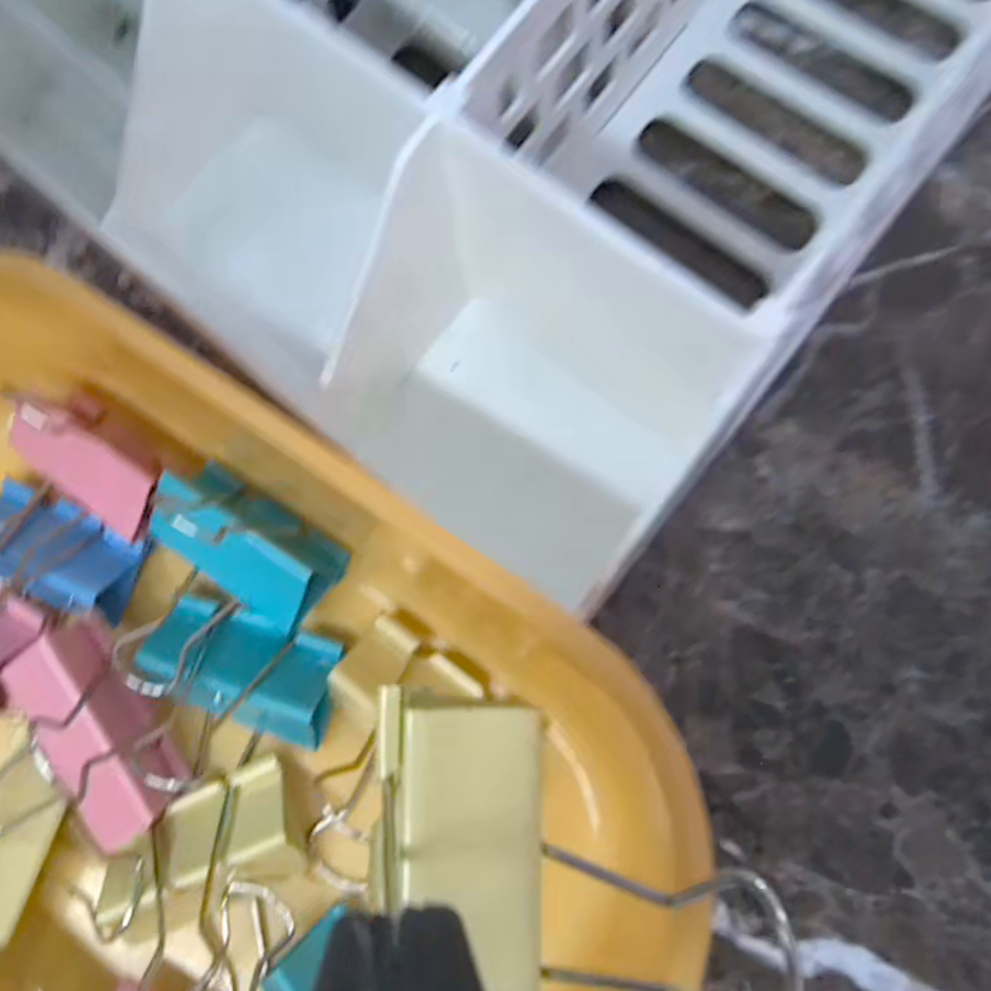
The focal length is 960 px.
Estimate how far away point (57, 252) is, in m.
0.319
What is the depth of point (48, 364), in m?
0.287
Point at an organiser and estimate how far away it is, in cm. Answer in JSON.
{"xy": [518, 242], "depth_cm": 22.0}
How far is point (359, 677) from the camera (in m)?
0.258
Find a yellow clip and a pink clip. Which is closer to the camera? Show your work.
Yellow clip: at (263, 852), depth ≈ 23.6 cm
Pink clip: at (73, 443), depth ≈ 26.7 cm
Compare the depths: 23.6 < 26.7
Closer: yellow clip
